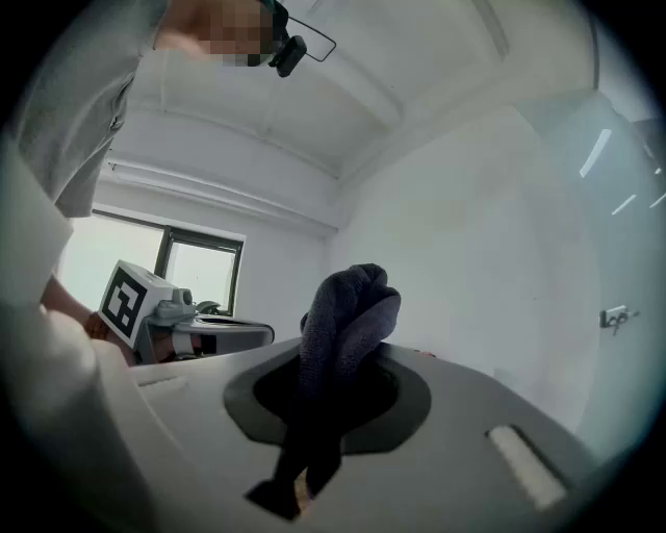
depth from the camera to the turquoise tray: can't see any turquoise tray
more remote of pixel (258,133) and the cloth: pixel (258,133)
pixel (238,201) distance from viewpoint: 4.6 feet
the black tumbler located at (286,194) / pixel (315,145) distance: no black tumbler visible
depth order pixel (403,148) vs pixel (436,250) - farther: pixel (403,148)
